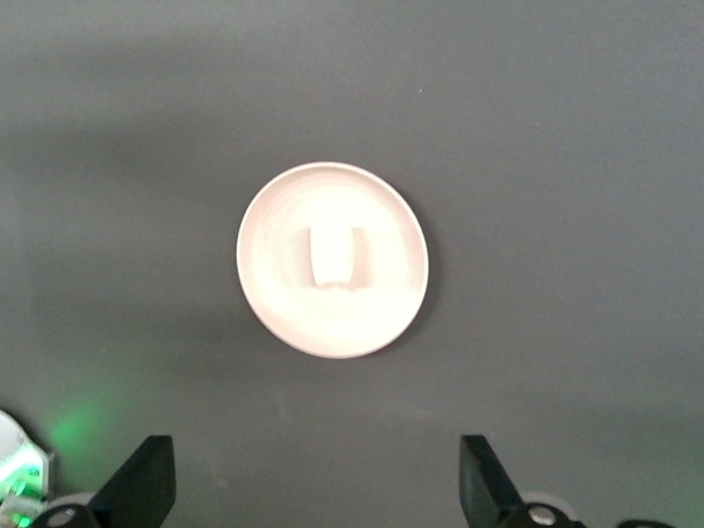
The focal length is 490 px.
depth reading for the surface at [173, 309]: 558 millimetres
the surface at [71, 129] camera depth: 533 millimetres
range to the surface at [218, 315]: 547 millimetres
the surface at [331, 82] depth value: 465 millimetres
